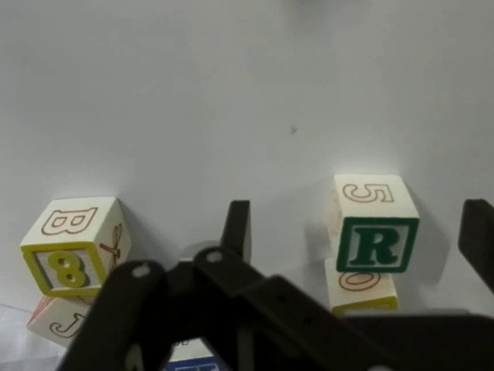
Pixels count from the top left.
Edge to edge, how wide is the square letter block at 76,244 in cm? 4.4 cm
